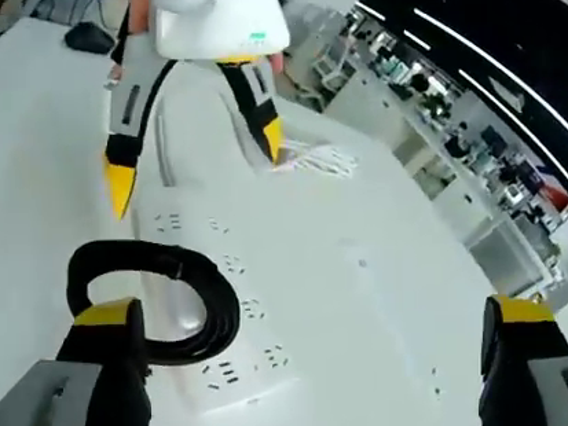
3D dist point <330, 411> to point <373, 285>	213 mm
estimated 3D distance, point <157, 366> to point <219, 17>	231 mm
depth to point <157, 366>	185 mm
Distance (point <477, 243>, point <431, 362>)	1148 mm
